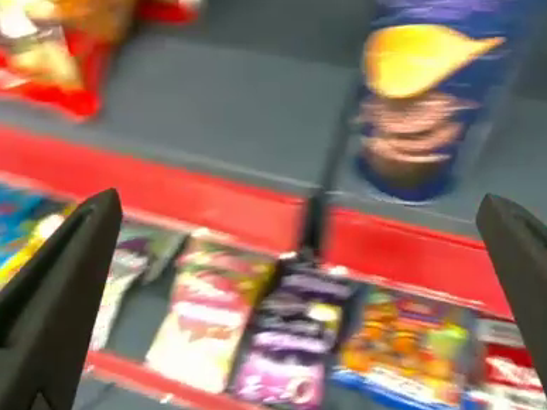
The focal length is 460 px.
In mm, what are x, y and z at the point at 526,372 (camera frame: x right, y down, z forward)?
(320, 212, 578)

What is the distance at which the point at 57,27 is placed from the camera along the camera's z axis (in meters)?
0.32

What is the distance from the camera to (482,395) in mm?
578

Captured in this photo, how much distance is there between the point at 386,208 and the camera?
0.27m

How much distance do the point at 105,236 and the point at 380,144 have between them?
175mm

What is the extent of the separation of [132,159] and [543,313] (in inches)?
10.77

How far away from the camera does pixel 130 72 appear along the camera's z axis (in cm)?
37.1

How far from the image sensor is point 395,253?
26.5cm

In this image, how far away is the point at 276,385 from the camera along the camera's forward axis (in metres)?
0.60

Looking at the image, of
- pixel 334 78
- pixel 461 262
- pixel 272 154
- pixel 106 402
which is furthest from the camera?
pixel 106 402

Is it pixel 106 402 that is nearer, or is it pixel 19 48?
pixel 19 48

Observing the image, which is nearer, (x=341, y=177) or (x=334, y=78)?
(x=341, y=177)

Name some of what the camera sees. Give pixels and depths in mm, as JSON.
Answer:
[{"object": "blue can", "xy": [430, 94], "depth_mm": 219}, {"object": "shelf", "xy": [170, 178], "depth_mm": 306}]

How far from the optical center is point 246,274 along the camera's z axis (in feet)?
2.19

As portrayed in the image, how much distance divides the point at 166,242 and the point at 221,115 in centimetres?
45.1

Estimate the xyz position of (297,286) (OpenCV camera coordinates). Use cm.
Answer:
(3.5, 12.1, 68.0)

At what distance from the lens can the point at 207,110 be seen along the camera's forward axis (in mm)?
337

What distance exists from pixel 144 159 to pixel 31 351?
0.25m
